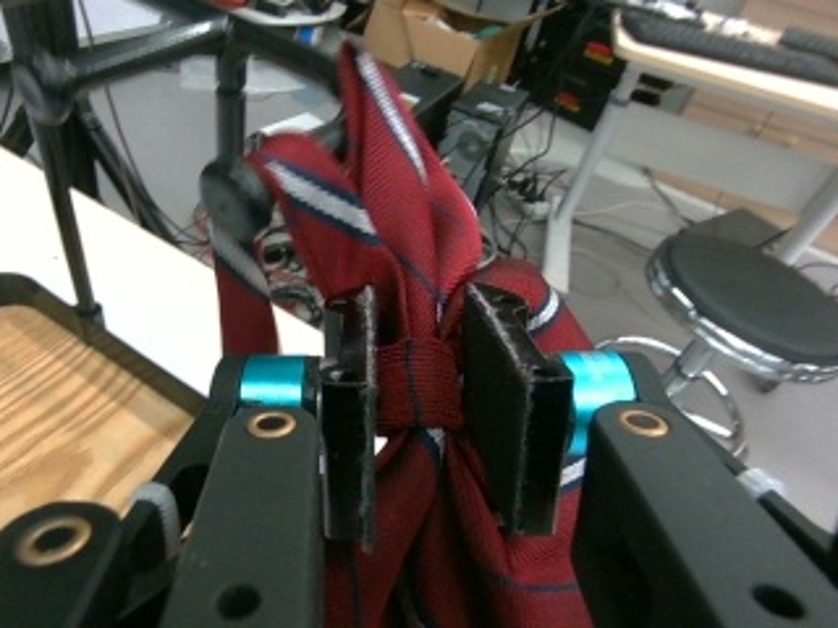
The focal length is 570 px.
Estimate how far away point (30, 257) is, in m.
0.337
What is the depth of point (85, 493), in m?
0.229
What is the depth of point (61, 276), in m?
0.330
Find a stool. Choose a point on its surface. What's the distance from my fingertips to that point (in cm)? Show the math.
Where the fingertips would meet: pixel (405, 346), depth: about 11.2 cm
Stool: pixel (760, 317), depth: about 84.2 cm
Forward = object depth - fingertip depth = 84.2 - 11.2 = 73.0 cm
Right of the fingertips: about 58.7 cm
Down from the fingertips: about 0.1 cm
Distance = sqrt(forward^2 + right^2 + down^2) = sqrt(73.0^2 + 58.7^2 + 0.1^2) = 93.7 cm
